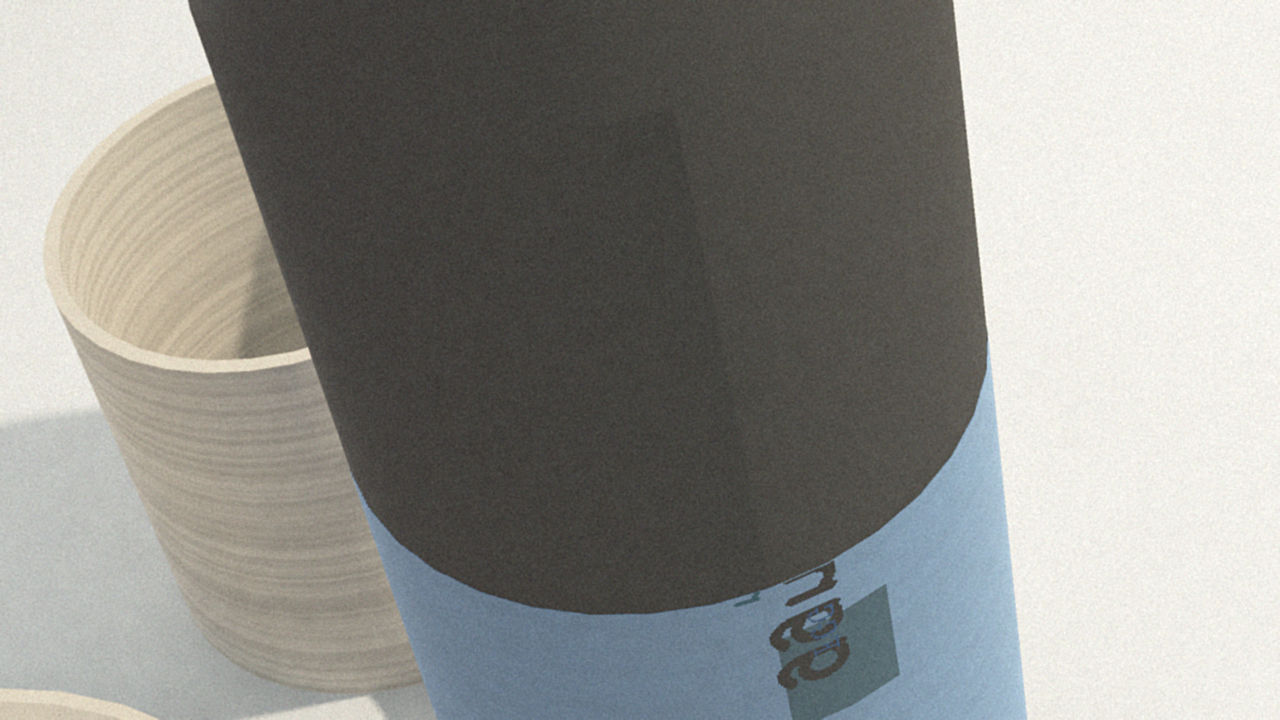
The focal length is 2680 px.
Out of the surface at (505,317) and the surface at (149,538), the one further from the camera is the surface at (149,538).
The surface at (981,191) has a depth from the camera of 609 mm.
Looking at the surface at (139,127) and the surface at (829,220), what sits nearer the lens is the surface at (829,220).
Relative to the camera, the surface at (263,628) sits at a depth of 524 mm.
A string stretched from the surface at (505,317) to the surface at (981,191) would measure 327 mm.
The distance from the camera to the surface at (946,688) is 364 mm.
